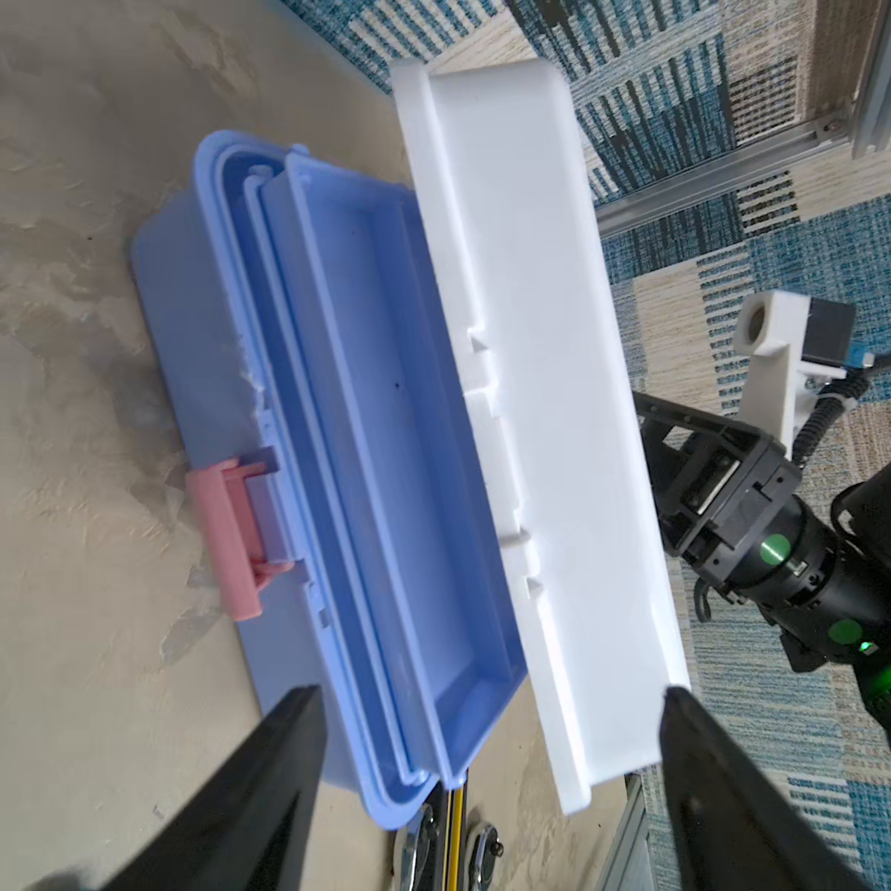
To shrink the gap between the pink latch and the white lid, which way in the picture should the pink latch be slid, left or right?
A) right B) left
A
Were the photo reflected across its vertical midline, where would the pink latch end up, right or left?
A) left B) right
B
